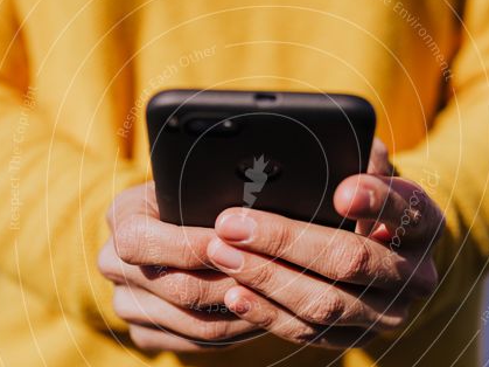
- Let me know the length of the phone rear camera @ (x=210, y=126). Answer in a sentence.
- Lengthwise, the phone rear camera @ (x=210, y=126) comes in at around 1.9 cm.
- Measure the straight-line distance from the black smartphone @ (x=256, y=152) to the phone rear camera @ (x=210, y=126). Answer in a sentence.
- The Euclidean distance from the black smartphone @ (x=256, y=152) to the phone rear camera @ (x=210, y=126) measures 2.1 cm.
